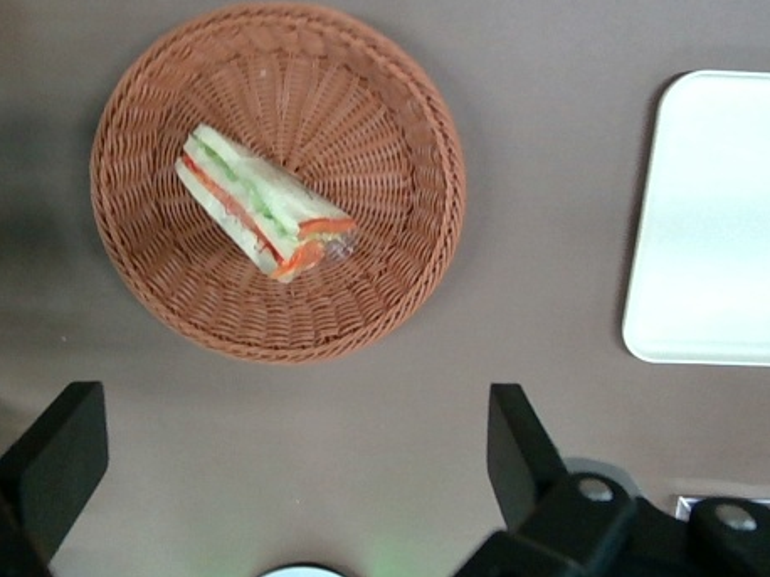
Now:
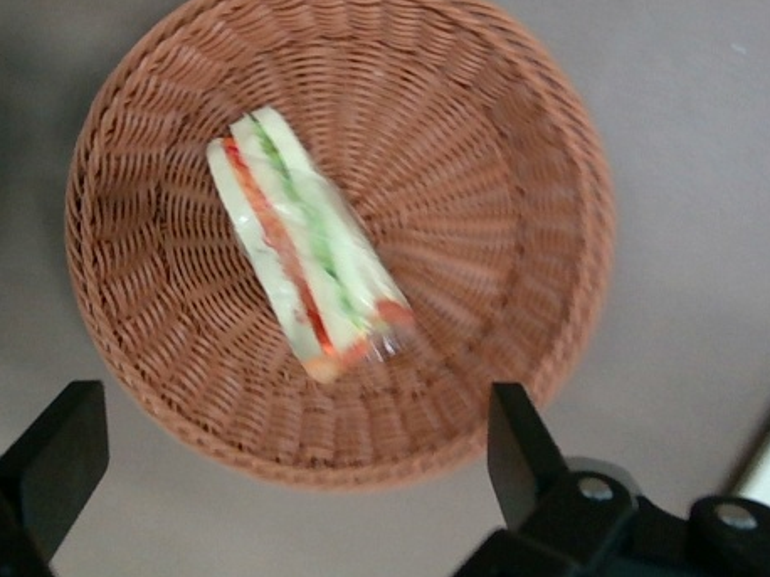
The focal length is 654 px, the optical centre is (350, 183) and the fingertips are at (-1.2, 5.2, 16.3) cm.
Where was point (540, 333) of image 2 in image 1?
[436, 200]
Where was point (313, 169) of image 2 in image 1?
[243, 154]
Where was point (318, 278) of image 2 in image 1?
[262, 222]
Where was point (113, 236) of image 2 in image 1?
[140, 247]
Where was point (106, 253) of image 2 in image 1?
[141, 259]
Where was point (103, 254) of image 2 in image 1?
[139, 261]
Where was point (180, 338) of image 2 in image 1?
[213, 296]
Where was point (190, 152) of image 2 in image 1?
[167, 173]
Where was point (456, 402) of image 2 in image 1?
[404, 265]
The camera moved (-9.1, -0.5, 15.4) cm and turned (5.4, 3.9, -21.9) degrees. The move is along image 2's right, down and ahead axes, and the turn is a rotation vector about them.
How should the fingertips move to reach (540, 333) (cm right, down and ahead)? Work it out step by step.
In image 1: (436, 200)
Lens distortion: small
With the camera's turn undone = (436, 200) rotated by (-5.4, -3.9, 21.9) degrees = (368, 283)
Disparity in x = 368 - 540 = -172 px
Pixels from centre = 368 - 350 = 18 px
Depth = (focal length * move right - pixels from centre * move ahead) / disparity = (654 * (-9.1) - 18 * 15.4) / (-172) = (-5951.4 - 277.2) / (-172) = -6228.6 / (-172) = 36.2 cm
Right of the camera = (x - centre x) * depth / focal length = (540 - 350) * 36.2 / 654 = 10.5 cm
Down from the camera = (y - centre y) * depth / focal length = (333 - 183) * 36.2 / 654 = 8.3 cm
From the fingertips = (right, down, depth) - fingertips = (10.5, 8.3, 36.2) - (-1.2, 5.2, 16.3) = (11.7, 3.1, 19.9) cm
Between the fingers? no
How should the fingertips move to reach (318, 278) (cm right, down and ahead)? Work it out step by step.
In image 1: (262, 222)
Lens distortion: small
With the camera's turn undone = (262, 222) rotated by (-5.4, -3.9, 21.9) degrees = (196, 239)
Disparity in x = 196 - 318 = -122 px
Pixels from centre = 196 - 350 = -154 px
Depth = (focal length * move right - pixels from centre * move ahead) / disparity = (654 * (-9.1) - (-154) * 15.4) / (-122) = (-5951.4 - (-2371.6)) / (-122) = -3579.8 / (-122) = 29.3 cm
Right of the camera = (x - centre x) * depth / focal length = (318 - 350) * 29.3 / 654 = -1.4 cm
Down from the camera = (y - centre y) * depth / focal length = (278 - 183) * 29.3 / 654 = 4.3 cm
From the fingertips = (right, down, depth) - fingertips = (-1.4, 4.3, 29.3) - (-1.2, 5.2, 16.3) = (-0.2, -0.9, 13.0) cm
Between the fingers? no
